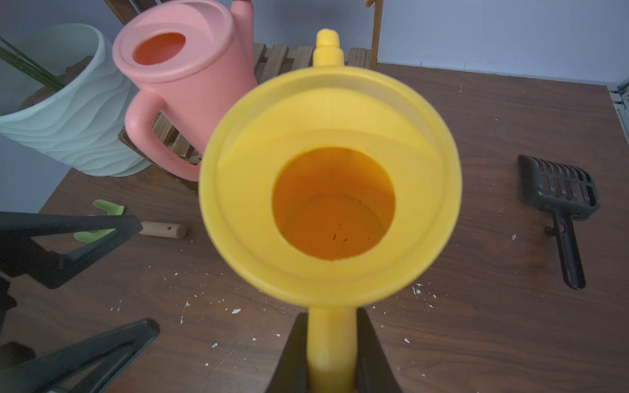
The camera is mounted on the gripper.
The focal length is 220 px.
Relative to the camera, the black slotted scoop at pixel (558, 190) sits at a depth of 0.338 meters.
The spot at (360, 125) sits 0.083 meters from the camera.
The black slotted scoop at pixel (558, 190) lies at a distance from the spot at (414, 39) of about 0.387 meters.
Measured from the camera, the spot at (355, 361) is 0.064 meters away.
The vector from the spot at (137, 52) to the spot at (521, 265) has a length of 0.511 meters.
In this image, the depth of the spot at (195, 357) is roughly 0.323 meters.
The distance from the camera to the spot at (137, 52) is 0.173 meters.
The spot at (579, 240) sits 0.334 meters from the camera.
